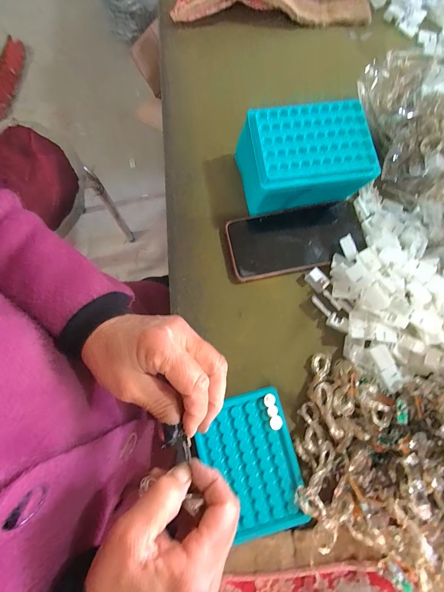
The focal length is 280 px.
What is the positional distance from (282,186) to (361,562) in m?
0.389

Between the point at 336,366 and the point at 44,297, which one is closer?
the point at 44,297

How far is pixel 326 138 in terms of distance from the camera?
305 mm

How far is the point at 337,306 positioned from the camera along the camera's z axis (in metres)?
0.326

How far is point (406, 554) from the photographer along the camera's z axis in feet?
0.849

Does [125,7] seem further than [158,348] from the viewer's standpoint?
Yes

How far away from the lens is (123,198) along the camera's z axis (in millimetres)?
1129

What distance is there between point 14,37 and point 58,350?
1687mm

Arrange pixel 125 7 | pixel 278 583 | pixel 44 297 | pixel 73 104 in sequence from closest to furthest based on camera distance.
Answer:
pixel 44 297 < pixel 278 583 < pixel 125 7 < pixel 73 104

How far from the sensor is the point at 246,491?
29.0 cm

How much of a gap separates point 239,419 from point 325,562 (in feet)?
0.522

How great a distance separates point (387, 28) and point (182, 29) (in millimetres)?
306

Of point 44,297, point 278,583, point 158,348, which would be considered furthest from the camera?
point 278,583

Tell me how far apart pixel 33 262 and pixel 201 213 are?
196mm

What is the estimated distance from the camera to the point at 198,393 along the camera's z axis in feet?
0.691

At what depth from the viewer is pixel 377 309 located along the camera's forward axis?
304 mm

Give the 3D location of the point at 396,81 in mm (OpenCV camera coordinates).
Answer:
(211, -259, 342)

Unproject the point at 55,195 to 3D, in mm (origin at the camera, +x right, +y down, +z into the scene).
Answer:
(-371, -224, 633)

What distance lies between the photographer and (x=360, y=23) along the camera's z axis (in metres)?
0.423

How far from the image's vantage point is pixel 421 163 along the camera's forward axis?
337mm

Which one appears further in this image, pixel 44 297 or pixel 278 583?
pixel 278 583

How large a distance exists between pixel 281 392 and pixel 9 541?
253 millimetres

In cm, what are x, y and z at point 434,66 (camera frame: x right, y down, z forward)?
(24.4, -26.2, 32.4)
